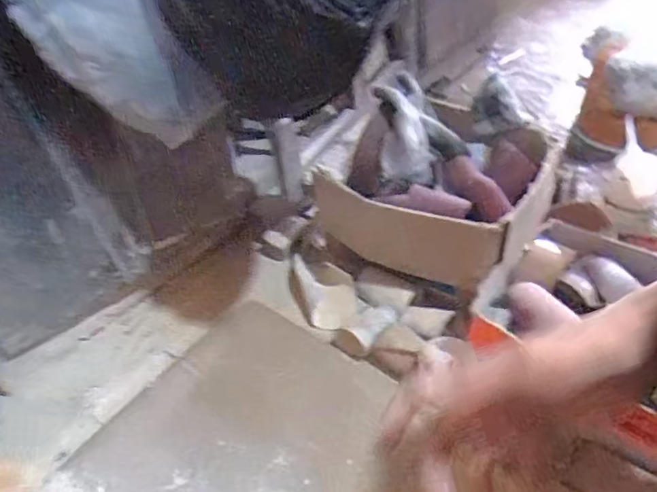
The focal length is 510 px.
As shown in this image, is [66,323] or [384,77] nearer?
[66,323]

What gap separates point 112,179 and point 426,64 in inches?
34.28

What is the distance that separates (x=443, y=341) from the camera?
1.979 feet

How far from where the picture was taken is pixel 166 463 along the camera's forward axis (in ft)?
1.825

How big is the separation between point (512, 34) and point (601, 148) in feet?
2.177

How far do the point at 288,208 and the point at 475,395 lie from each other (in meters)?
0.547

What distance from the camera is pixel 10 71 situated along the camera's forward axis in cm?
46.5

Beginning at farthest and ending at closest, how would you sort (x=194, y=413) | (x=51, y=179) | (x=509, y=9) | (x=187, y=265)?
(x=509, y=9) → (x=187, y=265) → (x=194, y=413) → (x=51, y=179)

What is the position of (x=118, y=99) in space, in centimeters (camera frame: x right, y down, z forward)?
(-20.4, -14.2, 49.3)

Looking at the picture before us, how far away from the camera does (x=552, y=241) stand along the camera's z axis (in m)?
0.644

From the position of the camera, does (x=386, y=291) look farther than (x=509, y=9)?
No

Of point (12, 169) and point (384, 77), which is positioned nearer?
point (12, 169)

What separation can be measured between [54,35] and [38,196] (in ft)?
0.567

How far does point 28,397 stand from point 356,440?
0.411 m

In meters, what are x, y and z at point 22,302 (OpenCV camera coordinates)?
(-0.353, 0.065, 0.585)

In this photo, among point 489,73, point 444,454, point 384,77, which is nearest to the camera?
point 444,454

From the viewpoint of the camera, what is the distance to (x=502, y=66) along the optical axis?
1340 mm

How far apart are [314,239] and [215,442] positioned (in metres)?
0.345

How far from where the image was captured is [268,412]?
1.952ft

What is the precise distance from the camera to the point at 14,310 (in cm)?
58.2

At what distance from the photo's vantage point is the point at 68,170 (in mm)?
546

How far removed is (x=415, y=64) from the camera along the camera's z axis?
115.9cm

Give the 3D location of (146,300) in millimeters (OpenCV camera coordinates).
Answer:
(-259, 77, 724)
